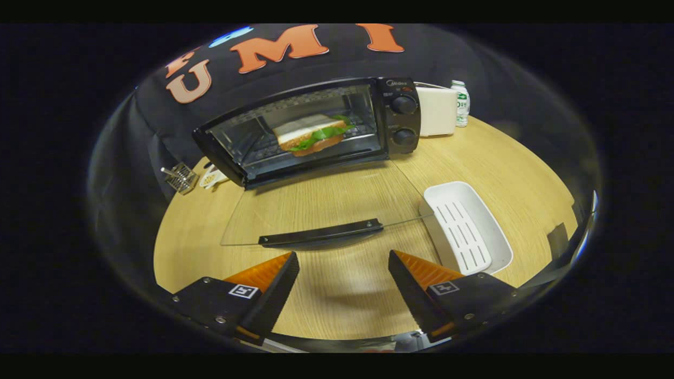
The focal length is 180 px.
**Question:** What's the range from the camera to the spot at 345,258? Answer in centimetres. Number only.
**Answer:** 20.5

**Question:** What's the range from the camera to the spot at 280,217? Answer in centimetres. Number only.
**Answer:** 28.4

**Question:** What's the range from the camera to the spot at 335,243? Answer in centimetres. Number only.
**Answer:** 21.8

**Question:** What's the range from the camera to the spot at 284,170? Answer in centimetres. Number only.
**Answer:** 32.4

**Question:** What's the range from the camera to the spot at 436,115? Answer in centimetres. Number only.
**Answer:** 31.2

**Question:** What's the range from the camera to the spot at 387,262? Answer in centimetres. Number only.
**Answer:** 18.6

